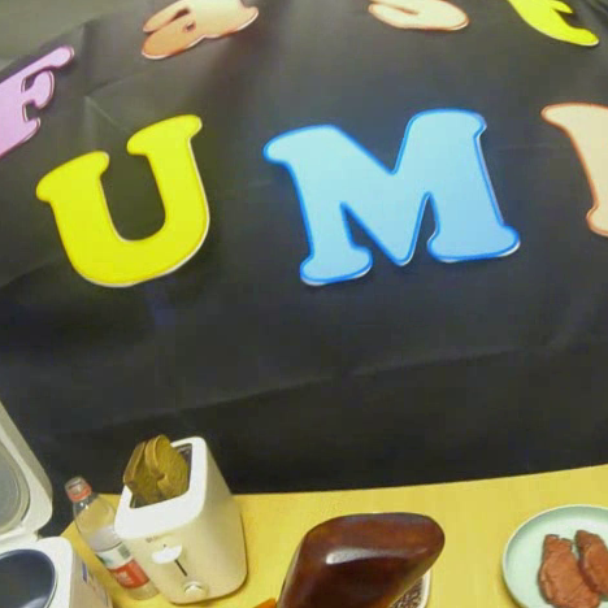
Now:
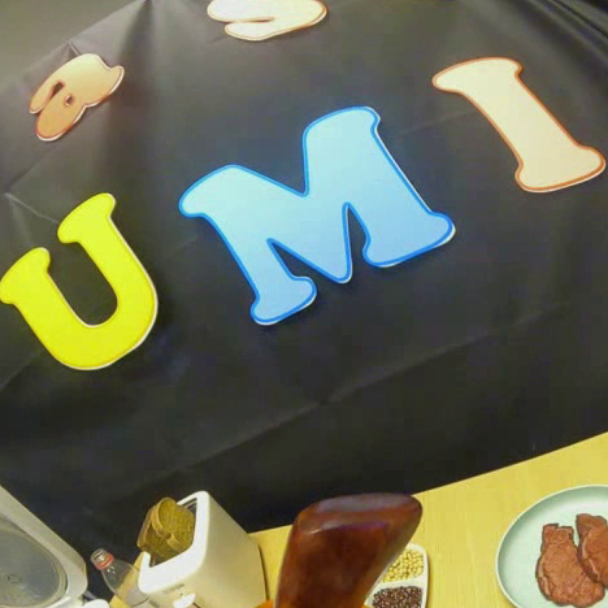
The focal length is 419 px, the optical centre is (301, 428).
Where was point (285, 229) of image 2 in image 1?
[361, 198]
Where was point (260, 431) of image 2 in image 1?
[267, 393]
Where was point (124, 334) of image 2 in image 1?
[158, 257]
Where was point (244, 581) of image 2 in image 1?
[227, 543]
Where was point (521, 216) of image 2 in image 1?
[581, 251]
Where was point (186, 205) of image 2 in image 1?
[271, 150]
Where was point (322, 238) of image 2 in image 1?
[394, 217]
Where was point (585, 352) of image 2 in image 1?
[597, 386]
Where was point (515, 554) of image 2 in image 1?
[517, 557]
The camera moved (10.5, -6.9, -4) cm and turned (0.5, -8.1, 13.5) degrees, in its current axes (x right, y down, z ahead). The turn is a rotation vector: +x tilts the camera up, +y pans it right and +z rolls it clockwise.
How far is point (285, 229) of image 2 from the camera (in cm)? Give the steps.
In image 1: (361, 198)
Lens distortion: too large to triangulate
Depth ≈ 60.1 cm
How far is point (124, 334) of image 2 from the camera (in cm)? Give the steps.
In image 1: (158, 257)
Lens distortion: too large to triangulate
Depth ≈ 69.5 cm
